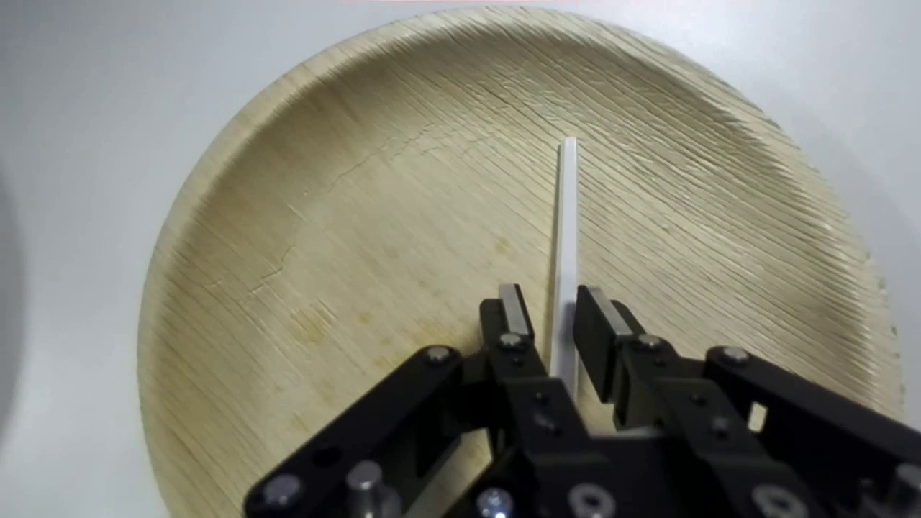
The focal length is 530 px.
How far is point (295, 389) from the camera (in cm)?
19.7
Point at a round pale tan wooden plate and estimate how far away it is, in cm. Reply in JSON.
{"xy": [363, 211], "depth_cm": 19.7}
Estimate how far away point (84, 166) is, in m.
0.222
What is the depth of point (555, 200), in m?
0.195
